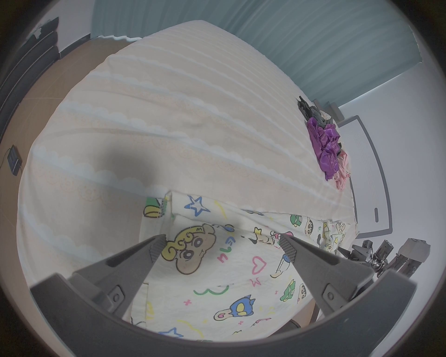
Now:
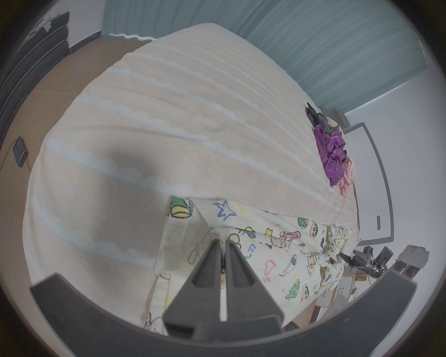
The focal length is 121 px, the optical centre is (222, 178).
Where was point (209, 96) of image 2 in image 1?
[191, 91]
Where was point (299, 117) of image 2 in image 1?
[290, 110]
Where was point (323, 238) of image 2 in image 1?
[320, 235]
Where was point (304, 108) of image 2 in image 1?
[296, 102]
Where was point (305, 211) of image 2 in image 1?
[299, 207]
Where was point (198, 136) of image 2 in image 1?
[176, 133]
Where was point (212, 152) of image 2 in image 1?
[192, 149]
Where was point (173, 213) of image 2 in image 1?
[145, 213]
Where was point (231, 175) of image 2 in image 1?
[213, 172]
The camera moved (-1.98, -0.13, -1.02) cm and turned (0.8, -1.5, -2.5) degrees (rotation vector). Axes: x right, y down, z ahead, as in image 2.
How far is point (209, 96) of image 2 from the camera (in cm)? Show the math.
Same point in image 1: (191, 91)
Lens distortion: too large to triangulate
Depth ≈ 19.2 cm
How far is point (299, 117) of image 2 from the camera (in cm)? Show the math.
Same point in image 1: (290, 110)
Lens distortion: too large to triangulate
Depth ≈ 41.0 cm
